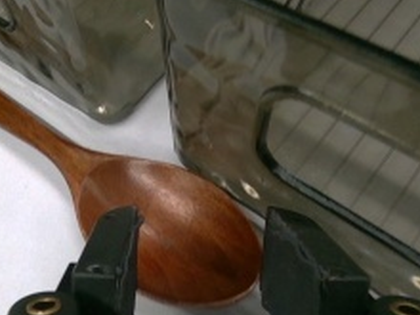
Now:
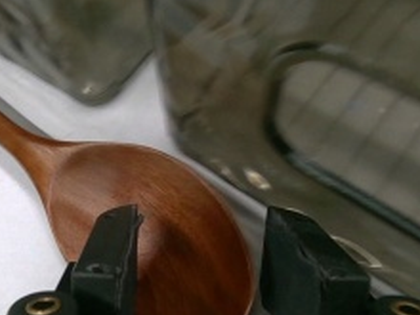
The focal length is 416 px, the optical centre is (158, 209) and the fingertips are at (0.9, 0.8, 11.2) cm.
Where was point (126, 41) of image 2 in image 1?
[139, 69]
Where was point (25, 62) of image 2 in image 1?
[50, 84]
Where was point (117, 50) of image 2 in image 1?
[131, 77]
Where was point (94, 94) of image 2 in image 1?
[110, 114]
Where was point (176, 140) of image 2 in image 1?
[181, 155]
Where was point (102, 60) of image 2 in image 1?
[118, 84]
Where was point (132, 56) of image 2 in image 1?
[144, 81]
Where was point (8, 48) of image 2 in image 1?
[36, 72]
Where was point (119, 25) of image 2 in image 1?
[133, 56]
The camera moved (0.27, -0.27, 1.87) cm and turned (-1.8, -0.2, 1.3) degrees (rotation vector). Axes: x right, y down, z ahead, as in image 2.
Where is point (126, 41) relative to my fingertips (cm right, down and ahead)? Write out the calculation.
Same point in image 1: (139, 69)
Lens distortion: small
Without the rotation = (139, 69) rotated by (1.8, 0.2, -1.3) degrees = (137, 55)
Disparity in y = 55 - 41 = 14 px
Pixels from centre = 55 - 209 = -154 px
Depth = (focal length × move down - pixels from centre × move ahead) / disparity = (416 × (-0.27) - (-154) × 1.87) / 14 = (-112.32 - (-287.98)) / 14 = 175.66 / 14 = 12.5 cm
Right of the camera = (x - centre x) × depth / focal length = (126 - 158) × 12.5 / 416 = -1.0 cm
Down from the camera = (y - centre y) × depth / focal length = (41 - 209) × 12.5 / 416 = -5.0 cm
From the fingertips = (right, down, depth) - fingertips = (-1.0, -5.0, 12.5) - (0.9, 0.8, 11.2) = (-1.9, -5.8, 1.3) cm
If I closed now, would that point be between the fingertips? no
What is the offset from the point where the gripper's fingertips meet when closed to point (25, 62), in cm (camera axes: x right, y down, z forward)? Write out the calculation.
Same point in image 1: (50, 84)
Lens distortion: small
Without the rotation = (50, 84) rotated by (1.8, 0.2, -1.3) degrees = (48, 72)
Disparity in x = 48 - 25 = 23 px
Pixels from centre = 48 - 158 = -110 px
Depth = (focal length × move right - pixels from centre × move ahead) / disparity = (416 × 0.27 - (-110) × 1.87) / 23 = (112.32 - (-205.7)) / 23 = 318.02 / 23 = 13.8 cm
Right of the camera = (x - centre x) × depth / focal length = (25 - 158) × 13.8 / 416 = -4.4 cm
Down from the camera = (y - centre y) × depth / focal length = (62 - 209) × 13.8 / 416 = -4.9 cm
From the fingertips = (right, down, depth) - fingertips = (-4.4, -4.9, 13.8) - (0.9, 0.8, 11.2) = (-5.3, -5.7, 2.6) cm
If I closed now, would that point be between the fingertips? no
